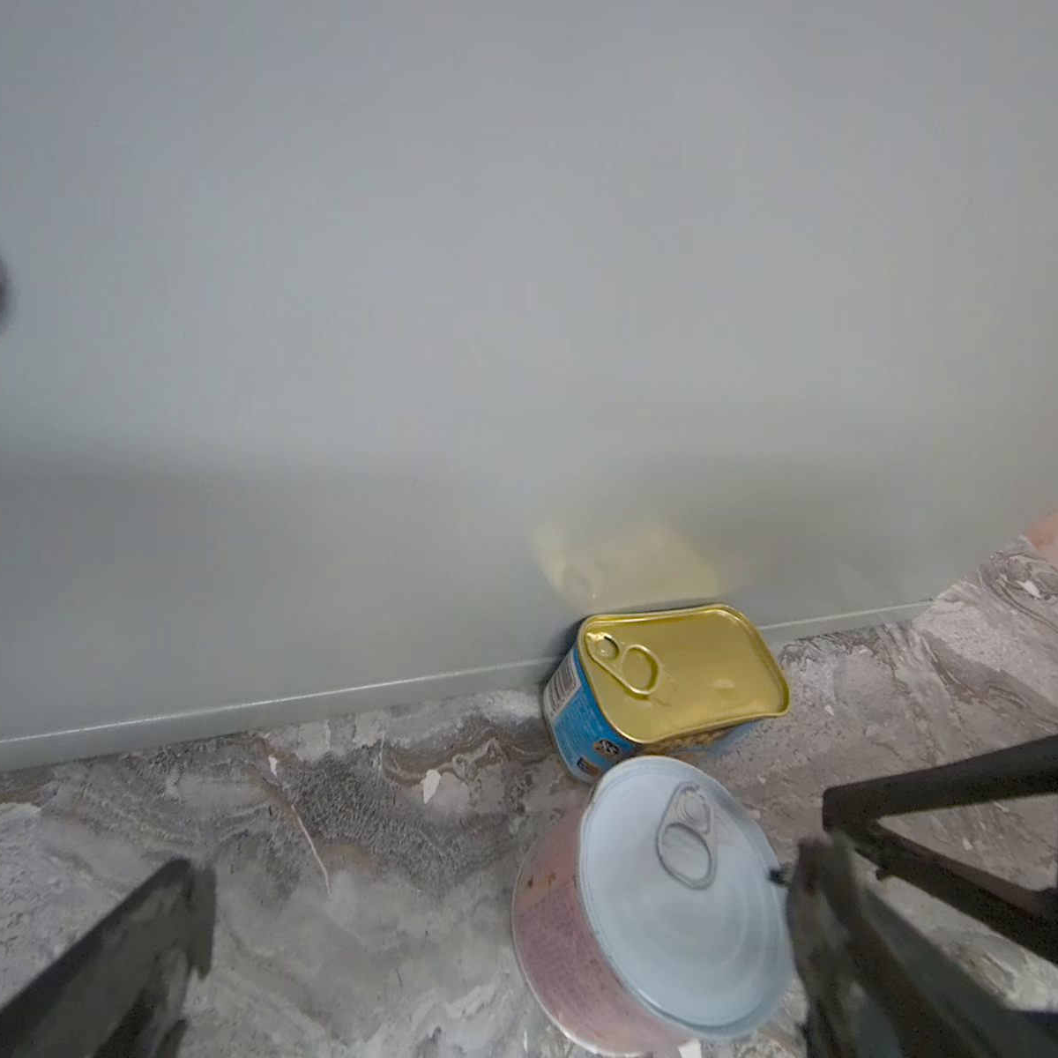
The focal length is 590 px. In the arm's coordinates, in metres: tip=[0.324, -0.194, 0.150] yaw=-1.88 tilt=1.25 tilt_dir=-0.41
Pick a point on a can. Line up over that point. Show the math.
Can: at (647, 909)
Going straight down, the gripper lands at: (360, 1025)
Gap right in the picture ≈ 0.075 m
Gap up in the picture ≈ 0.022 m
Picture right, in the arm's axes = (cos(yaw), sin(yaw)) = (cos(-1.88), sin(-1.88)) = (-0.304, -0.953)
Picture up, in the arm's axes = (-sin(yaw), cos(yaw)) = (0.953, -0.304)
Move = gap right * picture right + gap up * picture up = 0.075 * (-0.304, -0.953) + 0.022 * (0.953, -0.304) = (-0.002, -0.078) m
Target = tip + move = (0.324, -0.194) + (-0.002, -0.078) = (0.322, -0.272) m
Length of the move = sqrt((-0.002)^2 + (-0.078)^2) = 0.078 m
Already lined up (within 0.02 m)? 0.078 >= 0.02, so no
